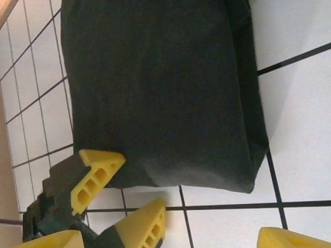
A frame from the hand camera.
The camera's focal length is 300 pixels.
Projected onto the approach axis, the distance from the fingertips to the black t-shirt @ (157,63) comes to 182 mm.
